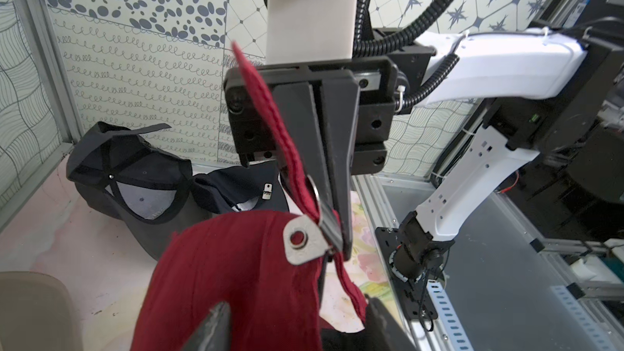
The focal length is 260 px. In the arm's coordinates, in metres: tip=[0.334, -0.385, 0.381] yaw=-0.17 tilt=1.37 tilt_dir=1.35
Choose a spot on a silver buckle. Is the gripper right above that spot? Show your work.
Silver buckle: at (304, 241)
Where the gripper would land: (298, 314)
Gap right in the picture ≈ -0.002 m
Gap up in the picture ≈ 0.015 m
Picture right, in the arm's axes = (cos(yaw), sin(yaw)) = (cos(-0.17), sin(-0.17)) = (0.986, -0.169)
Picture up, in the arm's axes = (-sin(yaw), cos(yaw)) = (0.169, 0.986)
Move = gap right × picture right + gap up × picture up = -0.002 × (0.986, -0.169) + 0.015 × (0.169, 0.986) = (0.001, 0.015) m
New position = tip + move = (0.334, -0.385) + (0.001, 0.015) = (0.335, -0.370) m
Distance to move = √(0.001² + 0.015²) = 0.015 m
Lined up (within 0.02 m)? 0.015 < 0.02, so yes
